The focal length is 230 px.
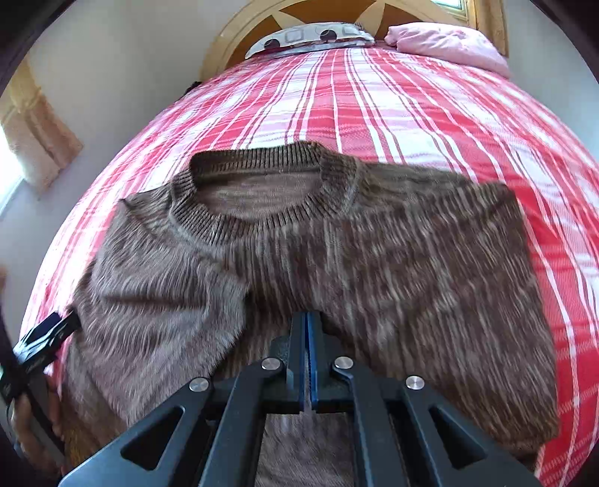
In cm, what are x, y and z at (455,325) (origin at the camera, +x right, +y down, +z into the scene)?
(7.9, 3.5, 9.6)

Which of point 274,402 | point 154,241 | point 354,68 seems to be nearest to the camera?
point 274,402

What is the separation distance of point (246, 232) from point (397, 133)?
195mm

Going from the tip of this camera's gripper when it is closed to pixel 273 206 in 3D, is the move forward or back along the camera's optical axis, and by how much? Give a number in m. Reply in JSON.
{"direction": "forward", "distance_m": 0.050}

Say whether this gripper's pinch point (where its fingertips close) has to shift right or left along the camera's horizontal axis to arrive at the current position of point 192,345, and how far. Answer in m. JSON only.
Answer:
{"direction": "left", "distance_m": 0.067}

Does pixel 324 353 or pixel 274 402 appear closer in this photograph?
pixel 274 402

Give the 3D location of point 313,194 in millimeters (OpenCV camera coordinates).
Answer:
(9, -49, 174)

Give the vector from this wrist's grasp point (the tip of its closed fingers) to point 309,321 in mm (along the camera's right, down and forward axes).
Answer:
(3, -6, -20)

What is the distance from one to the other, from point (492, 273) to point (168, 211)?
0.897 feet

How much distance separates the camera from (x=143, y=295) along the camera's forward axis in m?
0.14

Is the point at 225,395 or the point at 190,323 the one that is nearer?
the point at 225,395

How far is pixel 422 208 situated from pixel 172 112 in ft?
2.90

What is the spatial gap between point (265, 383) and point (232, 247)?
3.81 inches

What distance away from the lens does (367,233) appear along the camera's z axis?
0.14 m

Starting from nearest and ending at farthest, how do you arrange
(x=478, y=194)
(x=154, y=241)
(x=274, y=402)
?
(x=274, y=402) < (x=478, y=194) < (x=154, y=241)

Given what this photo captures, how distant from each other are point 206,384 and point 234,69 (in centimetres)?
136.2

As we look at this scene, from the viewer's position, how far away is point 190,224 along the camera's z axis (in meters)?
0.18

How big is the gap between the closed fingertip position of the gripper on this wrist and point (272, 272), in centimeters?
3.3

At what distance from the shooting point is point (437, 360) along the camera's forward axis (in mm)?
90

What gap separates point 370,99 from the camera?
28.7cm

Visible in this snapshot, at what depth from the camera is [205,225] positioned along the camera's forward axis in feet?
0.58

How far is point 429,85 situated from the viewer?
1.020 ft

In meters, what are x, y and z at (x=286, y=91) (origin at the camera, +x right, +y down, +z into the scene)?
(-0.031, -0.344, 0.386)

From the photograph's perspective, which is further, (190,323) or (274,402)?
(190,323)

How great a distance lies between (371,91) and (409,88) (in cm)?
8.0

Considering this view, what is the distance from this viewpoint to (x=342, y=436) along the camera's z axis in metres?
0.08

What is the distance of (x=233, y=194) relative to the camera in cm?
19.5
